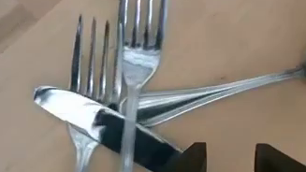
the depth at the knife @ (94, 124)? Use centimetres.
Its depth is about 17.5 cm.
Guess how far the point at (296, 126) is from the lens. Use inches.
Roughly 7.4 in.
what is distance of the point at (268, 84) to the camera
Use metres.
The depth is 0.188 m.
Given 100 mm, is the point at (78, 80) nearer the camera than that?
No
